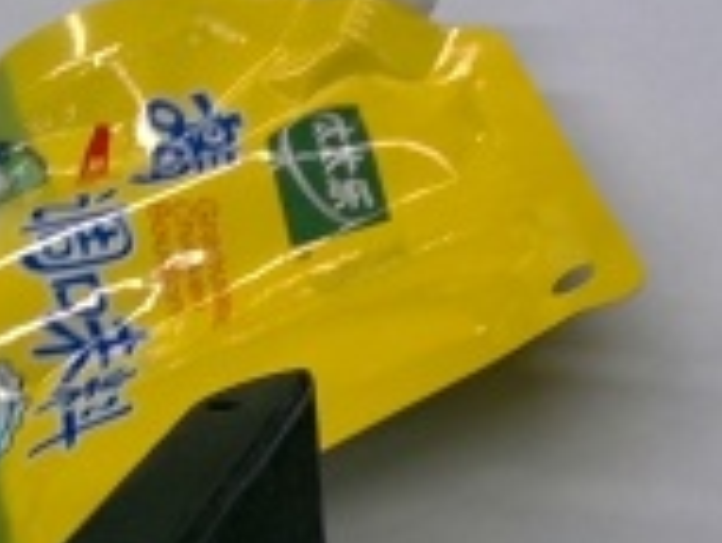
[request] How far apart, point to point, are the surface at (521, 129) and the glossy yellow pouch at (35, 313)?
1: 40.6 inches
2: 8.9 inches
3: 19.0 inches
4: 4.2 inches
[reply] 4
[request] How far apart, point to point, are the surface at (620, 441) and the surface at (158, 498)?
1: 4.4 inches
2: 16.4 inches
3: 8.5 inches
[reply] 1
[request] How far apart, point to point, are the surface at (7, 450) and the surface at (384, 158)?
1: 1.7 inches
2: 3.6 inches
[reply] 2
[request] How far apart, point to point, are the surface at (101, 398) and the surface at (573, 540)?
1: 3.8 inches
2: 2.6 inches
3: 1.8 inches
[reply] 1
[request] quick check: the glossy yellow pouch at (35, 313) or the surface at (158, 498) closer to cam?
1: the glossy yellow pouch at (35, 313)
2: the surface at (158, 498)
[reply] 2
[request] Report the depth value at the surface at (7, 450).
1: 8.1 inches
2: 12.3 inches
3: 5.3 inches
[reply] 1
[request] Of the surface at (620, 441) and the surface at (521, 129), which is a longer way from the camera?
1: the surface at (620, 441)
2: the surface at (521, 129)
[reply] 2
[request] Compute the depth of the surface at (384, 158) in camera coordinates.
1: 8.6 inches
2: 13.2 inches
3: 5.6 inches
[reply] 1
